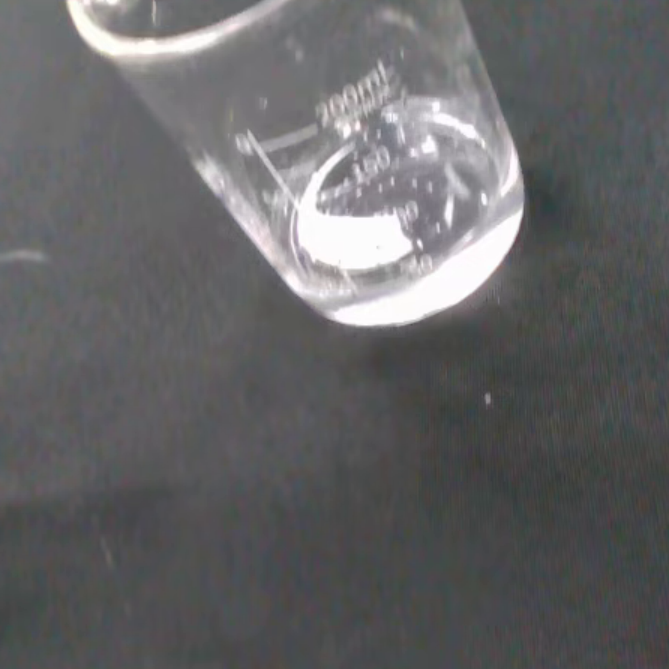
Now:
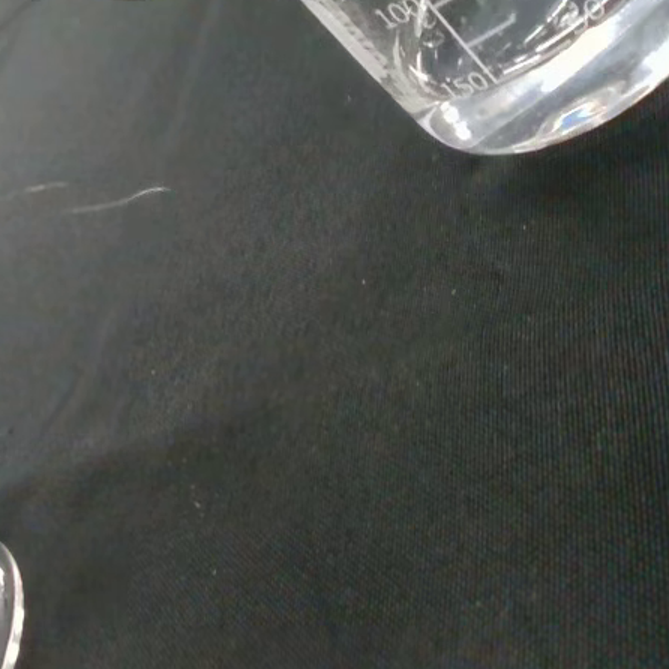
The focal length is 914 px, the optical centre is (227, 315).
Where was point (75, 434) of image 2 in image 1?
out of view
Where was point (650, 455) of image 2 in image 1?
[440, 562]
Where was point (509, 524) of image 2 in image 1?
[352, 597]
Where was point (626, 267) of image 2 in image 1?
[429, 431]
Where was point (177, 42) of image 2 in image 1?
[42, 104]
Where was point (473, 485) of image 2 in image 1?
[328, 568]
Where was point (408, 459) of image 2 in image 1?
[282, 543]
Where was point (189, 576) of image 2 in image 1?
[105, 614]
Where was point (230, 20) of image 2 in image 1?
[99, 103]
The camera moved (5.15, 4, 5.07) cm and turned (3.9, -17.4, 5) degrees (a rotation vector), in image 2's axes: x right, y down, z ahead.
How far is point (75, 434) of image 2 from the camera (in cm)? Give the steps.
Match in image 1: out of view, so can't triangulate
Estimated depth: about 22.5 cm
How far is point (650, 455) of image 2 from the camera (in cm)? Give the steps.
Match in image 1: (440, 562)
Lens distortion: small
Corrected for the turn = (440, 562) rotated by (-3.9, 17.4, -5) degrees = (803, 633)
Disparity in y = 633 - 455 = 178 px
Pixels from centre = 633 - 315 = 318 px
Depth = (focal length * move down - pixels from centre * move ahead) / disparity = (914 * 4 - 318 * 5.07) / 178 = (3656 - 1612.26) / 178 = 2043.74 / 178 = 11.5 cm
